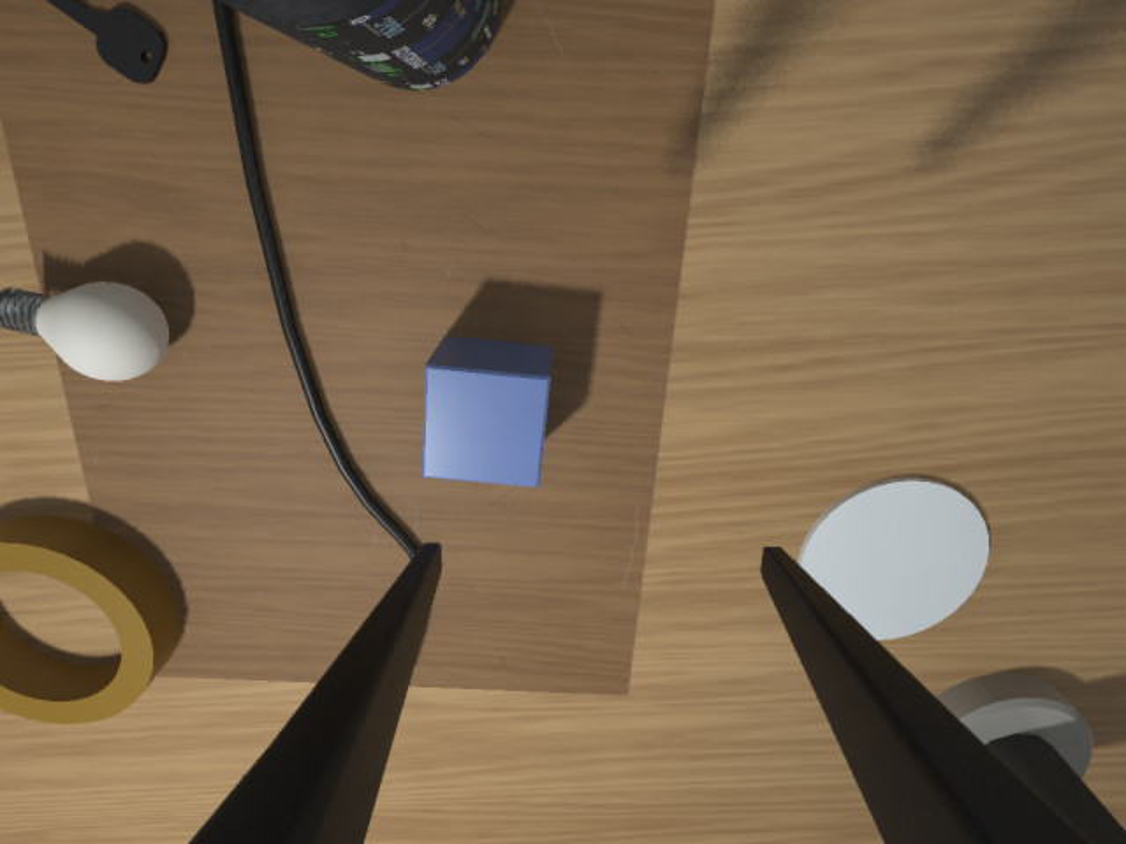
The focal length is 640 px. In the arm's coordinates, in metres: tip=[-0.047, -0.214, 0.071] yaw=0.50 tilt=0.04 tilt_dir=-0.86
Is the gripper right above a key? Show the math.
Key: pixel (122, 39)
Where the gripper would land: (580, 371)
Error right in the picture ≈ -0.168 m
Error up in the picture ≈ 0.124 m
Picture right, in the arm's axes = (cos(yaw), sin(yaw)) = (cos(0.50), sin(0.50)) = (0.878, 0.479)
Picture up, in the arm's axes = (-sin(yaw), cos(yaw)) = (-0.479, 0.878)
Move = error right × picture right + error up × picture up = -0.168 × (0.878, 0.479) + 0.124 × (-0.479, 0.878) = (-0.207, 0.028) m
Goal = tip + move = (-0.047, -0.214) + (-0.207, 0.028) = (-0.254, -0.186) m
Distance to move = √((-0.207)² + 0.028²) = 0.209 m
Lined up (within 0.02 m)? 0.209 ≥ 0.02, so no
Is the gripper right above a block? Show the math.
Block: pixel (486, 412)
Where the gripper would land: (580, 371)
Error right in the picture ≈ -0.036 m
Error up in the picture ≈ -0.002 m
Picture right, in the arm's axes = (cos(yaw), sin(yaw)) = (cos(0.50), sin(0.50)) = (0.878, 0.479)
Picture up, in the arm's axes = (-sin(yaw), cos(yaw)) = (-0.479, 0.878)
Move = error right × picture right + error up × picture up = -0.036 × (0.878, 0.479) + (-0.002) × (-0.479, 0.878) = (-0.031, -0.019) m
Goal = tip + move = (-0.047, -0.214) + (-0.031, -0.019) = (-0.078, -0.233) m
Distance to move = √((-0.031)² + (-0.019)²) = 0.036 m
Lined up (within 0.02 m)? 0.036 ≥ 0.02, so no
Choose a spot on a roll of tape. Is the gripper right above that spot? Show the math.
Roll of tape: pixel (116, 593)
Where the gripper would land: (580, 371)
Error right in the picture ≈ -0.210 m
Error up in the picture ≈ -0.101 m
Picture right, in the arm's axes = (cos(yaw), sin(yaw)) = (cos(0.50), sin(0.50)) = (0.878, 0.479)
Picture up, in the arm's axes = (-sin(yaw), cos(yaw)) = (-0.479, 0.878)
Move = error right × picture right + error up × picture up = -0.210 × (0.878, 0.479) + (-0.101) × (-0.479, 0.878) = (-0.136, -0.189) m
Goal = tip + move = (-0.047, -0.214) + (-0.136, -0.189) = (-0.183, -0.403) m
Distance to move = √((-0.136)² + (-0.189)²) = 0.233 m
Lined up (within 0.02 m)? 0.233 ≥ 0.02, so no
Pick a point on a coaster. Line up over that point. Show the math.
Coaster: pixel (898, 554)
Where the gripper would land: (580, 371)
Error right in the picture ≈ 0.157 m
Error up in the picture ≈ -0.090 m
Picture right, in the arm's axes = (cos(yaw), sin(yaw)) = (cos(0.50), sin(0.50)) = (0.878, 0.479)
Picture up, in the arm's axes = (-sin(yaw), cos(yaw)) = (-0.479, 0.878)
Move = error right × picture right + error up × picture up = 0.157 × (0.878, 0.479) + (-0.090) × (-0.479, 0.878) = (0.181, -0.004) m
Goal = tip + move = (-0.047, -0.214) + (0.181, -0.004) = (0.134, -0.218) m
Distance to move = √(0.181² + (-0.004)²) = 0.181 m
Lined up before the move (within 0.02 m)? 0.181 ≥ 0.02, so no
